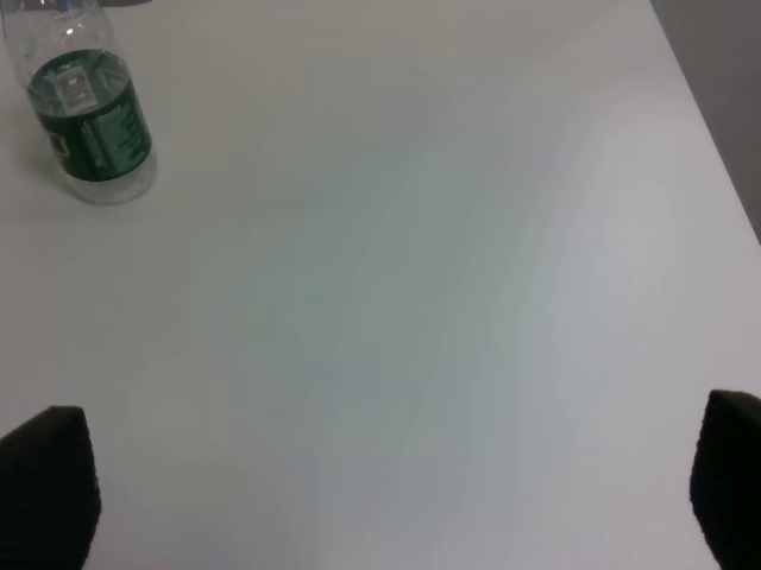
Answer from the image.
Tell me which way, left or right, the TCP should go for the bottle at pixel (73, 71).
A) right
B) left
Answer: B) left
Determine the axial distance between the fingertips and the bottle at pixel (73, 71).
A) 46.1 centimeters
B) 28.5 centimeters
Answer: B) 28.5 centimeters
